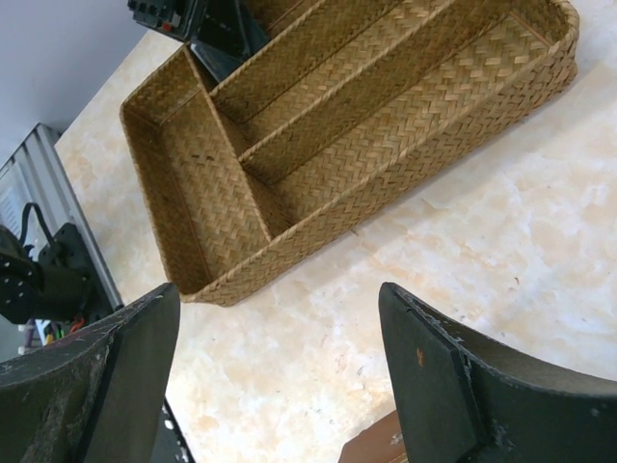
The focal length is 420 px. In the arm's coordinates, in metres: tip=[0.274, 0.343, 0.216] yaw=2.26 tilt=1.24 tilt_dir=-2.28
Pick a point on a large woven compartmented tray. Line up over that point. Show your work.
Large woven compartmented tray: at (385, 82)
Where the gripper would land: (400, 335)
Gap right in the picture: about 0.013 m, after correcting for the viewing angle (in raw pixels, the point is left of the landing spot)
Gap up in the picture: about 0.199 m
Picture right, in the arm's axes = (cos(yaw), sin(yaw)) = (cos(2.26), sin(2.26)) = (-0.636, 0.772)
Picture up, in the arm's axes = (-sin(yaw), cos(yaw)) = (-0.772, -0.636)
Move = gap right * picture right + gap up * picture up = 0.013 * (-0.636, 0.772) + 0.199 * (-0.772, -0.636) = (-0.162, -0.117) m
Goal = tip + move = (0.274, 0.343) + (-0.162, -0.117) = (0.112, 0.226) m
Length of the move = sqrt((-0.162)^2 + (-0.117)^2) = 0.200 m
Already lined up (within 0.02 m)? 0.200 >= 0.02, so no
